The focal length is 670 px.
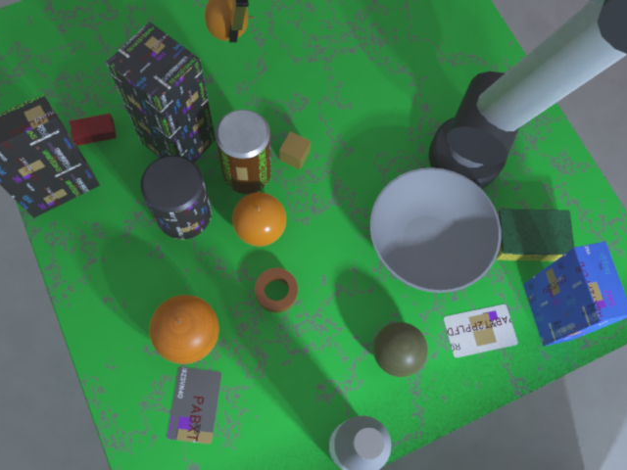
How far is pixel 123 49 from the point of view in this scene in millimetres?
739

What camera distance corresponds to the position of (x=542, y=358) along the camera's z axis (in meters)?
0.854

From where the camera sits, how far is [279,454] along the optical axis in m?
0.801

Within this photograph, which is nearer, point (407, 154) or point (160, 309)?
point (160, 309)

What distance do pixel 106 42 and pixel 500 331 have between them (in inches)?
27.05

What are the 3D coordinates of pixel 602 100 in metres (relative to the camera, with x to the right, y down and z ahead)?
(0.756, -0.353, 1.749)

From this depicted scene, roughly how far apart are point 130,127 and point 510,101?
511 millimetres

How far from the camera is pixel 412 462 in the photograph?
4.711 feet

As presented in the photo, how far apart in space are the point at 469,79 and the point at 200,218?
0.449m

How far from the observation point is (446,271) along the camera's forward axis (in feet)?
2.876

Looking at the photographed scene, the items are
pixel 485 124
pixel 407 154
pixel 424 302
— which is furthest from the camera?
pixel 407 154

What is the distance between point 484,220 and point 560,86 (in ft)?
0.799

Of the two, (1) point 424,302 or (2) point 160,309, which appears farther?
(1) point 424,302

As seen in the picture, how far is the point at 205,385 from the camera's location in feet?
2.696

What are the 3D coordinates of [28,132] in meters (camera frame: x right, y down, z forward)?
(-0.307, -0.110, 0.717)

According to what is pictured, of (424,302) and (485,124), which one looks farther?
(424,302)

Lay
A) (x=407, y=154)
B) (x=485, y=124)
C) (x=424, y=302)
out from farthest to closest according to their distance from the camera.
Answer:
1. (x=407, y=154)
2. (x=424, y=302)
3. (x=485, y=124)

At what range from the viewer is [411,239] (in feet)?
2.929

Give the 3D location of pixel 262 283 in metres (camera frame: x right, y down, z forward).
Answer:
(-0.066, 0.062, 0.848)

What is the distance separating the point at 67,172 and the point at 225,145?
0.207 m

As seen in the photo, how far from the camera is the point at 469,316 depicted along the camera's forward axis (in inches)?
34.09

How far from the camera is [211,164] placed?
918mm
